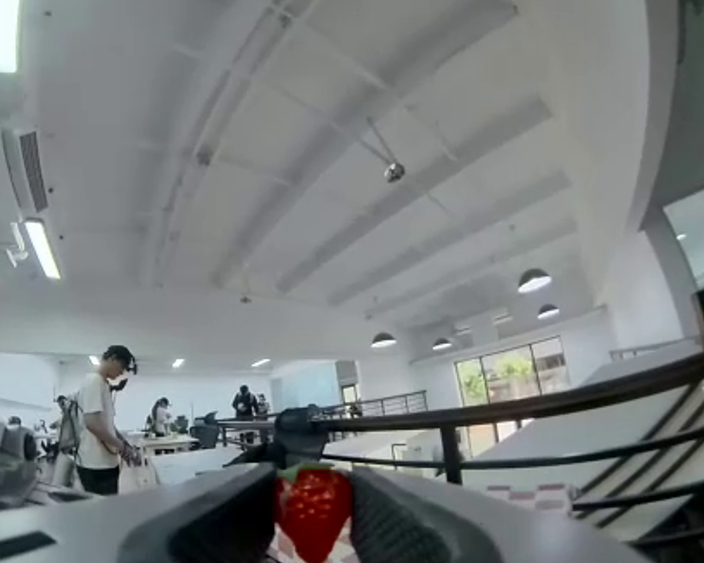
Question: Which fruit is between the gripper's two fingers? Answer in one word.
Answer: Strawberry

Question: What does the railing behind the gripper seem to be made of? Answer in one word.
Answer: Metal

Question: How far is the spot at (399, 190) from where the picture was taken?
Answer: 3.38 m

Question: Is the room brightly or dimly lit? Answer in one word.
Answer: Brightly

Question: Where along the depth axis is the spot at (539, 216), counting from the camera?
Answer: 3.82 m

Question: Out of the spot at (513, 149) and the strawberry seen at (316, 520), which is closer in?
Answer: The strawberry seen at (316, 520)

